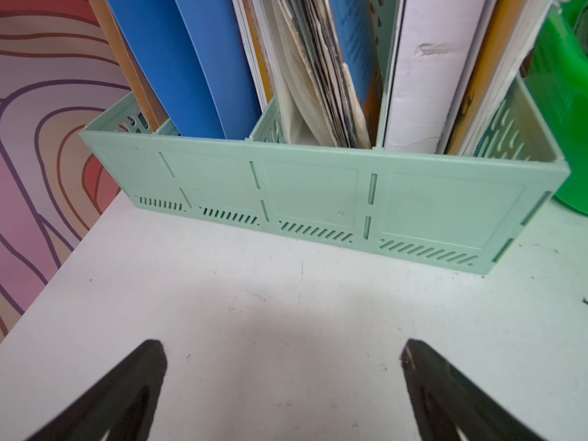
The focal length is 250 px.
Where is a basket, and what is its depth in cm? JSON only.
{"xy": [441, 211], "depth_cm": 15.1}
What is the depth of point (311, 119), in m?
0.198
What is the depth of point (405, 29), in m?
0.148
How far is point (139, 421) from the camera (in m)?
0.085
